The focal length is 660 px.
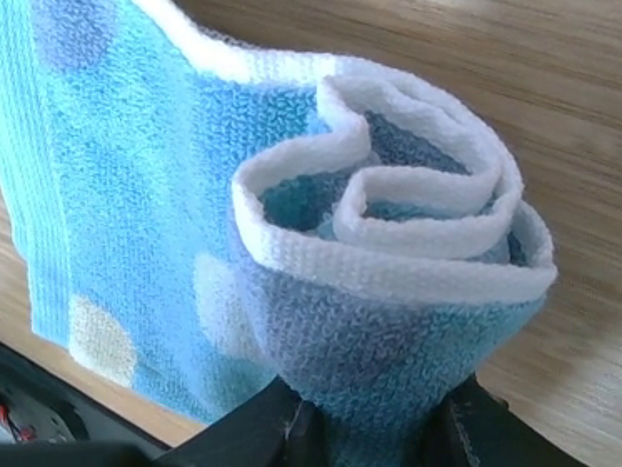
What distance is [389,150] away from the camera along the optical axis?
11.4 centimetres

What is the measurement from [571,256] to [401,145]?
38mm

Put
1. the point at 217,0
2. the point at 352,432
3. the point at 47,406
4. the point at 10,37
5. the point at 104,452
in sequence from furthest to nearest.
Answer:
1. the point at 47,406
2. the point at 10,37
3. the point at 217,0
4. the point at 352,432
5. the point at 104,452

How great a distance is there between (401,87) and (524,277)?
1.54 inches

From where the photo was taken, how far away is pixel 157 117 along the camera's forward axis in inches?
6.14

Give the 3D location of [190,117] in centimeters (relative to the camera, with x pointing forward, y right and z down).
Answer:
(14.8, -2.6, -2.5)

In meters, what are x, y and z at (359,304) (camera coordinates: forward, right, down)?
(0.093, 0.007, 0.010)

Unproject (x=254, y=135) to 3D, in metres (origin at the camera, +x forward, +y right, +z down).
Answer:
(0.138, -0.011, -0.020)

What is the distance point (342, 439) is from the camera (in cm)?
11.3

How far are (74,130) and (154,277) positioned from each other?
1.76 inches

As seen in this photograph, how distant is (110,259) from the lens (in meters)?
0.196

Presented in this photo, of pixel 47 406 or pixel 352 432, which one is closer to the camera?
pixel 352 432

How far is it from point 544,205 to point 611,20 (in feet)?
0.116

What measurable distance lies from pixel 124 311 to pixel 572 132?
151mm

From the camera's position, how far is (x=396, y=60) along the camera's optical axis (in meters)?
0.116

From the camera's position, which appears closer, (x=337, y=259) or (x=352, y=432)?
(x=337, y=259)

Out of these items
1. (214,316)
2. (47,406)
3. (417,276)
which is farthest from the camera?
(47,406)

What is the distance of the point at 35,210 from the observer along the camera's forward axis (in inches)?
7.90

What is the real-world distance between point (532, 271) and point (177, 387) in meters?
0.149

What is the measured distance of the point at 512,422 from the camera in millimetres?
87

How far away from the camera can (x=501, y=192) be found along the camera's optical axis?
0.347 ft

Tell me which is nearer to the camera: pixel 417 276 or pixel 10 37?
pixel 417 276

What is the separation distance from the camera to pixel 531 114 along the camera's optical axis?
106mm
